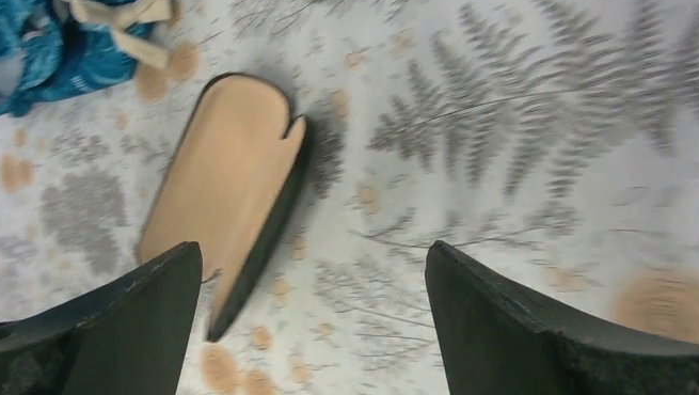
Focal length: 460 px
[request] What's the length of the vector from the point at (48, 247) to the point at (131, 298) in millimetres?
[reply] 468 mm
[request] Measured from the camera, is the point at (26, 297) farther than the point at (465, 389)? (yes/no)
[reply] yes
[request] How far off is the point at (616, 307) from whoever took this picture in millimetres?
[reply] 217 mm
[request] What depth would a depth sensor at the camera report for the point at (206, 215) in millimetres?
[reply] 323 mm
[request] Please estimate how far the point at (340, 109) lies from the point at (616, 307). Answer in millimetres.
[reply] 173 mm
